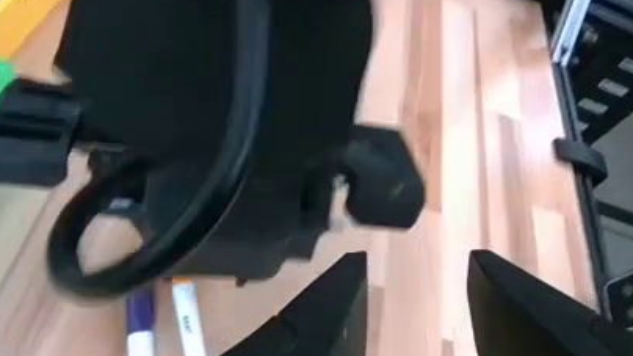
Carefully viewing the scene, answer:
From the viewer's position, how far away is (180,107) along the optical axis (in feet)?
0.378

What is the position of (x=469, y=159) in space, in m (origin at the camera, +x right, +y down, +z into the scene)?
(0.134, -0.016, 0.432)

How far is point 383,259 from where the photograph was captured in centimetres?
35.2

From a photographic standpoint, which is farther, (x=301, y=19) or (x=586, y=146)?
(x=586, y=146)

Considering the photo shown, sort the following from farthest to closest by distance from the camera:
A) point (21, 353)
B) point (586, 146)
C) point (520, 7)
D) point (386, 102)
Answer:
point (520, 7), point (586, 146), point (386, 102), point (21, 353)

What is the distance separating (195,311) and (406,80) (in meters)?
0.284

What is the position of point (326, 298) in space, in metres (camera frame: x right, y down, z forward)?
(0.002, 0.019, 0.080)

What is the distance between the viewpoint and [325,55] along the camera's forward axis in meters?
0.115

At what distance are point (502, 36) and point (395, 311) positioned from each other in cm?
37.3

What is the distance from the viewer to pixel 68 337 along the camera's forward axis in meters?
0.274

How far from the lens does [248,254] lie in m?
0.176

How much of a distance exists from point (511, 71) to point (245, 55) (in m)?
0.484

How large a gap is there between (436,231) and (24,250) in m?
0.263

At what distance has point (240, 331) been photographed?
299 mm

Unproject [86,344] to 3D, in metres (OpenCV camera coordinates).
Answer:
(-0.117, 0.086, 0.274)

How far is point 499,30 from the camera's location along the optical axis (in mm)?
564

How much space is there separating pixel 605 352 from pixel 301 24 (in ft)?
0.277

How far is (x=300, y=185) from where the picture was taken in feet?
0.539

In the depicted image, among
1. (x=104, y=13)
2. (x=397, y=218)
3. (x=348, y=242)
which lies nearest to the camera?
(x=104, y=13)

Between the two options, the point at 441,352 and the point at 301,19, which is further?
the point at 441,352

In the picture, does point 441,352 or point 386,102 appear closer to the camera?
point 441,352

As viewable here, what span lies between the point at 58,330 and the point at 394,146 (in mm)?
196

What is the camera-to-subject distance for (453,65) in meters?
0.501
